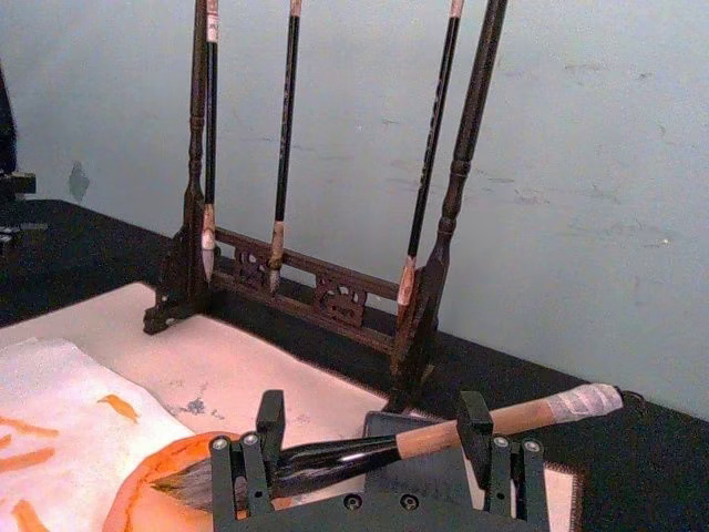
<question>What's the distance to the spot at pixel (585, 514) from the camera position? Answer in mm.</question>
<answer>286</answer>
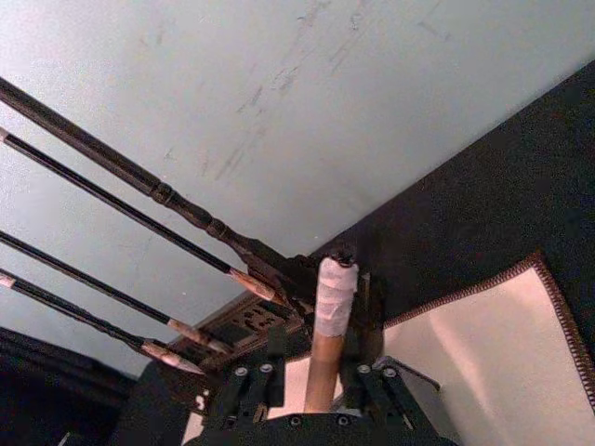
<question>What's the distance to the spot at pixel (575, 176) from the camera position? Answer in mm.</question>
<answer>235</answer>
